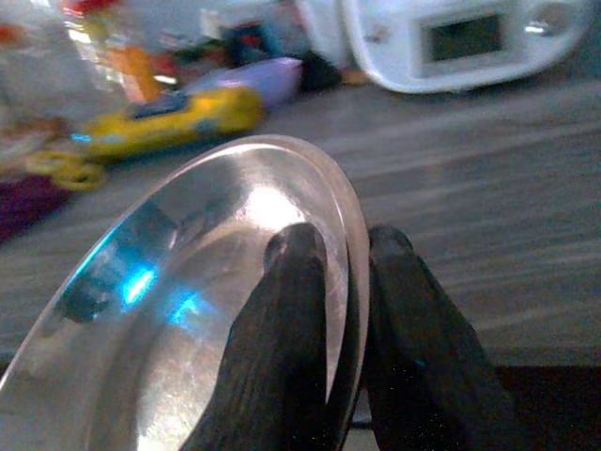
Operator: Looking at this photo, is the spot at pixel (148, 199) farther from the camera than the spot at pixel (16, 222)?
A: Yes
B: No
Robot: B
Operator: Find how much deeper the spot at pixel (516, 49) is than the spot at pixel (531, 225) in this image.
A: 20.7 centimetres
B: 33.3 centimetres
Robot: A
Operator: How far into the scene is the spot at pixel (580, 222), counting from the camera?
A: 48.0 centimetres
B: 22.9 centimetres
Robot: B
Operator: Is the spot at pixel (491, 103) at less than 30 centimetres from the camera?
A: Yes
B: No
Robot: B
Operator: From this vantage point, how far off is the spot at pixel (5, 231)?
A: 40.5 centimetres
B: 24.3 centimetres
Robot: A
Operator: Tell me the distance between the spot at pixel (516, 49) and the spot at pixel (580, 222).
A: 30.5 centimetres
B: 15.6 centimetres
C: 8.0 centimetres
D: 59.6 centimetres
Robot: A
